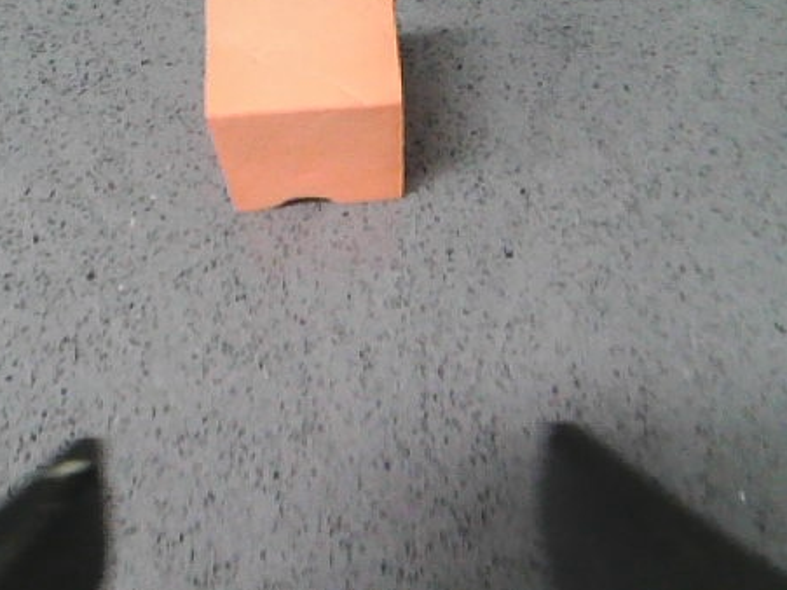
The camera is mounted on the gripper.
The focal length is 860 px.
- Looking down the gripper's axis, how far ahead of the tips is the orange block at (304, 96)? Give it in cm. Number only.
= 16.9
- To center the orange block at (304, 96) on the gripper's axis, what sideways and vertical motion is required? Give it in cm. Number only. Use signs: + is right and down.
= [-0.9, -2.5]
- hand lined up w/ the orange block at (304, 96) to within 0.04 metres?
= Yes
